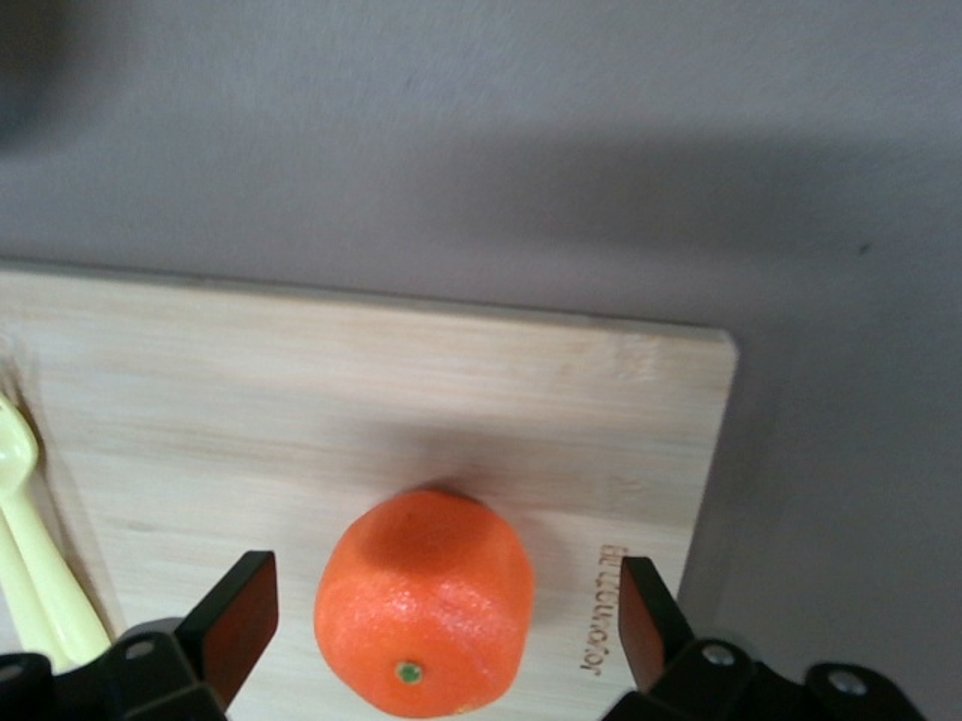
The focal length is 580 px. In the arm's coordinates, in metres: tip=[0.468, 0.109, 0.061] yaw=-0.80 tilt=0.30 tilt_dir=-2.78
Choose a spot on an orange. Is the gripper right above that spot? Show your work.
Orange: at (427, 600)
Going straight down, the gripper lands at: (462, 536)
Gap right in the image: about -0.008 m
Gap up in the image: about -0.009 m
Image right, in the arm's axes = (cos(yaw), sin(yaw)) = (cos(-0.80), sin(-0.80)) = (0.697, -0.717)
Image up, in the arm's axes = (-sin(yaw), cos(yaw)) = (0.717, 0.697)
Move = gap right * image right + gap up * image up = -0.008 * (0.697, -0.717) + (-0.009) * (0.717, 0.697) = (-0.012, -0.001) m
Target = tip + move = (0.468, 0.109) + (-0.012, -0.001) = (0.456, 0.108) m
Distance to move = sqrt((-0.012)^2 + (-0.001)^2) = 0.012 m
Lined up (within 0.02 m)? 0.012 < 0.02, so yes
